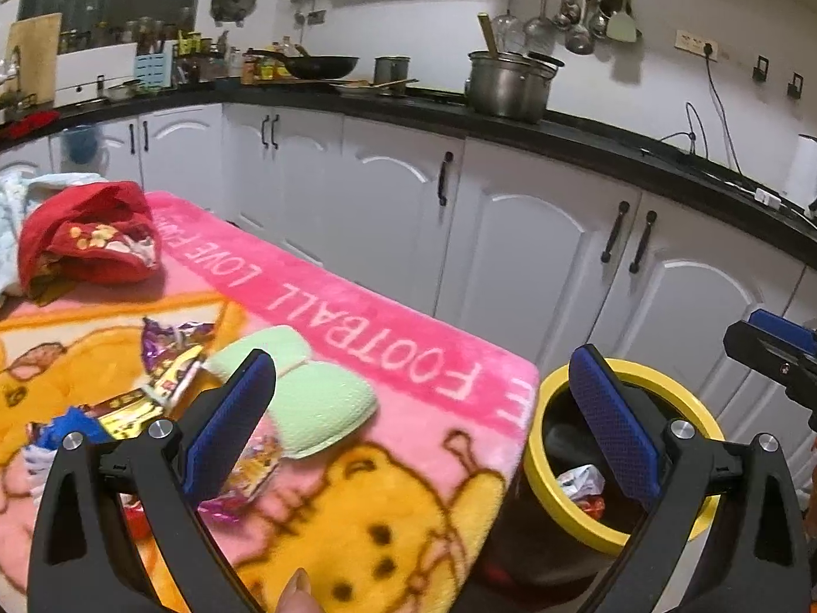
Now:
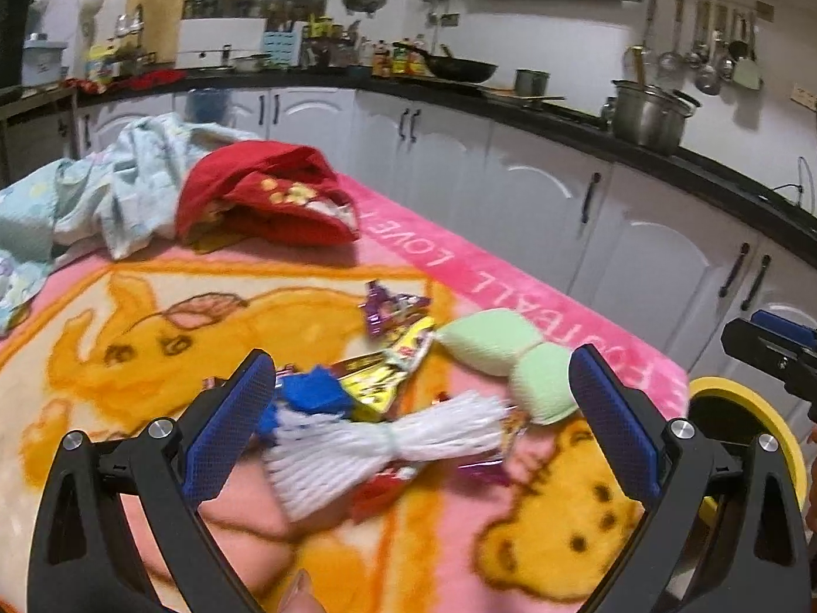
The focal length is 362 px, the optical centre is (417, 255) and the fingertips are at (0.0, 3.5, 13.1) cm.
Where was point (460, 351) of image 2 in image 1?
[222, 379]
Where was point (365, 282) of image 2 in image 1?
[153, 316]
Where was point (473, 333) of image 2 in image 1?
[231, 359]
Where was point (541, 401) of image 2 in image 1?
[287, 433]
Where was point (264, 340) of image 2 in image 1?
[73, 384]
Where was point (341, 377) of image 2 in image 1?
[103, 416]
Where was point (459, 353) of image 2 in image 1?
[222, 381]
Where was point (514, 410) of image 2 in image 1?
[267, 442]
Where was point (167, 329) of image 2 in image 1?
[10, 383]
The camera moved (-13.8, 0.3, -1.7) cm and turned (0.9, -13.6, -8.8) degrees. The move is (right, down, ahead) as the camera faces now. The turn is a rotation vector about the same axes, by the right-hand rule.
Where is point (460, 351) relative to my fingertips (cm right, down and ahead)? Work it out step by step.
In image 1: (222, 379)
Lens distortion: too large to triangulate
Estimated depth ≈ 28.7 cm
Right of the camera ≈ 3.6 cm
Down from the camera ≈ 7.8 cm
From the fingertips = (right, down, depth) - fingertips = (3.6, 7.8, 28.7) - (0.0, 3.5, 13.1) = (3.6, 4.3, 15.6) cm
Would the fingertips close on that exact spot? no
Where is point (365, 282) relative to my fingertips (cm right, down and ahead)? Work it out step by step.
In image 1: (153, 316)
Lens distortion: too large to triangulate
Estimated depth ≈ 38.0 cm
Right of the camera = (x - centre x) × depth / focal length = (365 - 417) × 38.0 / 362 = -5.5 cm
Down from the camera = (y - centre y) × depth / focal length = (282 - 255) × 38.0 / 362 = 2.8 cm
From the fingertips = (right, down, depth) - fingertips = (-5.5, 2.8, 38.0) - (0.0, 3.5, 13.1) = (-5.5, -0.7, 24.9) cm
Would the fingertips close on that exact spot? no
